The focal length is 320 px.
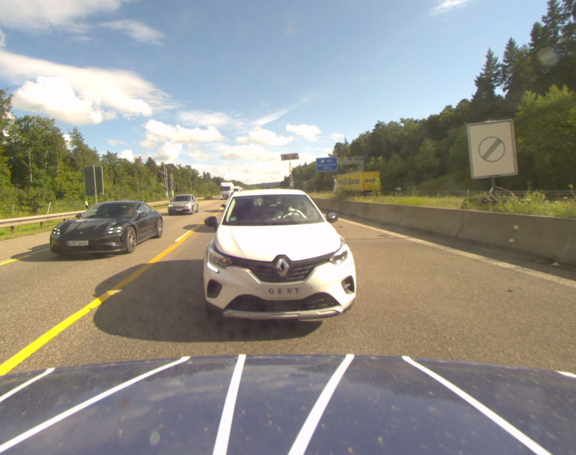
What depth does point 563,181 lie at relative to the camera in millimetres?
32180

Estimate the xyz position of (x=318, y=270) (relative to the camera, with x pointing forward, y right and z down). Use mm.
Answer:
(3511, 289, 439)

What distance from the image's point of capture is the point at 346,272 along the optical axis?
3731 millimetres

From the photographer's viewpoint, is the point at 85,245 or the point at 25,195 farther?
the point at 25,195

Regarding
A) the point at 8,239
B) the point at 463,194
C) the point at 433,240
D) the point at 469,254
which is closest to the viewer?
the point at 469,254

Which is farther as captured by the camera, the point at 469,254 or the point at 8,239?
the point at 8,239

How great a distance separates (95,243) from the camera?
23.6 feet

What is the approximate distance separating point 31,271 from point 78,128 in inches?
2824

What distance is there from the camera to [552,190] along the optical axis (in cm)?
3267

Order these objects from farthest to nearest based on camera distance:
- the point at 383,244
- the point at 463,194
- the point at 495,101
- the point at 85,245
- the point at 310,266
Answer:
the point at 495,101
the point at 463,194
the point at 383,244
the point at 85,245
the point at 310,266

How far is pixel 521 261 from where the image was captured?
7.79 m

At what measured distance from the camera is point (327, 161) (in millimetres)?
72956

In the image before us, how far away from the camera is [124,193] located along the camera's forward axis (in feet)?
138

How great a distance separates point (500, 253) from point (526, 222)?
3.05 feet

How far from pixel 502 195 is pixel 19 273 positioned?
4219 centimetres

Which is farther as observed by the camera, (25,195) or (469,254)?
(25,195)

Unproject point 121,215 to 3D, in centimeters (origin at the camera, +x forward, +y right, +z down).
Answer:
(1033, -581, -42)

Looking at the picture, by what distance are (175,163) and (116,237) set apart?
44.2 metres

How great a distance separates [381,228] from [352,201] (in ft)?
22.2

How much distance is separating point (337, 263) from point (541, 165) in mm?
36294

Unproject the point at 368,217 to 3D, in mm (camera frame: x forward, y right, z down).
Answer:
(16506, 3828, -558)

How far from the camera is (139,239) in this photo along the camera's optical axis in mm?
8834

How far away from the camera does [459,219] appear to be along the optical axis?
10096 mm
